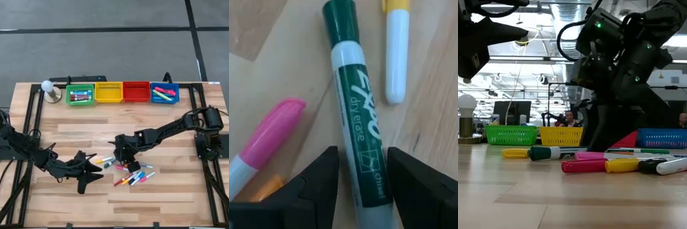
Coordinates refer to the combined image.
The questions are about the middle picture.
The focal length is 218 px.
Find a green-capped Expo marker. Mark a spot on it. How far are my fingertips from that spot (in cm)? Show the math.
Where the fingertips would meet: at (362, 154), depth ≈ 10.9 cm
Green-capped Expo marker: at (357, 122), depth ≈ 9.2 cm
Ahead = object depth - fingertip depth = 9.2 - 10.9 = -1.7 cm
Right of the fingertips ≈ -0.4 cm
Down from the fingertips ≈ -1.6 cm
Total distance = sqrt(ahead^2 + right^2 + down^2) = sqrt((-1.7)^2 + (-0.4)^2 + (-1.6)^2) = 2.4 cm
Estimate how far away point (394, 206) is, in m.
0.092
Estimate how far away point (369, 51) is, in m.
0.118
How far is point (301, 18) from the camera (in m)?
0.120
